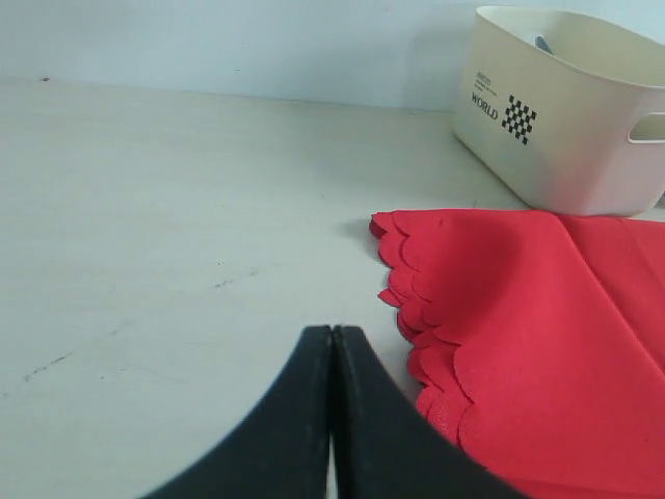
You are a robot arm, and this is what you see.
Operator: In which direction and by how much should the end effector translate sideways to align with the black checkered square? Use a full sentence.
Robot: The left/right gap between the gripper fingers and the black checkered square measures 18 centimetres to the right.
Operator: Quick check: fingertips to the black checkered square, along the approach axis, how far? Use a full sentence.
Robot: To be level with the black checkered square, the gripper must still advance 41 centimetres.
